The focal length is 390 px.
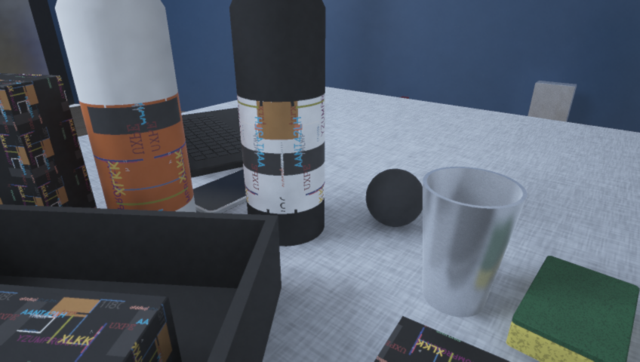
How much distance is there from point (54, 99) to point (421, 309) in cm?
39.2

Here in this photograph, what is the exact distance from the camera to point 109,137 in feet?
1.147

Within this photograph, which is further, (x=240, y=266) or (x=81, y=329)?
(x=240, y=266)

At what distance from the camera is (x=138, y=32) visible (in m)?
0.325

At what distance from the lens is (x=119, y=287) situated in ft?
1.139

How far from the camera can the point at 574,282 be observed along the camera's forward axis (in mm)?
314

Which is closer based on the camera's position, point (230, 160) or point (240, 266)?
point (240, 266)

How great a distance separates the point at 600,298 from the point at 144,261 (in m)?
0.375

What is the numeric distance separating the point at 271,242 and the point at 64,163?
0.247 m

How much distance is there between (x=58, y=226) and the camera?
0.334m

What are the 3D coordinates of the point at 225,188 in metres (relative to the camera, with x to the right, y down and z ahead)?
(-0.129, 0.010, 0.524)

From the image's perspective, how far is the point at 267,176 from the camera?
38.0 centimetres

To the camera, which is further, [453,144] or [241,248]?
[453,144]

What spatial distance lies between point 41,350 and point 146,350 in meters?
0.049

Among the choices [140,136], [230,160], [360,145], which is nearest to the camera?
[140,136]

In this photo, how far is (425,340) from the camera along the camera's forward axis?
0.271 m

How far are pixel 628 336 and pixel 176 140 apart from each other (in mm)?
401

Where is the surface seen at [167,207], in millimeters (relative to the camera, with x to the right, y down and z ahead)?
(-155, 27, 393)

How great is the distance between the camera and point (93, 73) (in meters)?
0.326

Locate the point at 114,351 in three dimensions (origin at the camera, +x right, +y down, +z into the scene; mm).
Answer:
(-103, 86, 194)

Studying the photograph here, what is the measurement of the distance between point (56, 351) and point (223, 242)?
146 millimetres

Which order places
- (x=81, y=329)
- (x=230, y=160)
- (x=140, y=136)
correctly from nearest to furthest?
(x=81, y=329) < (x=140, y=136) < (x=230, y=160)

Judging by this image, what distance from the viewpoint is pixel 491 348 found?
29.0 cm
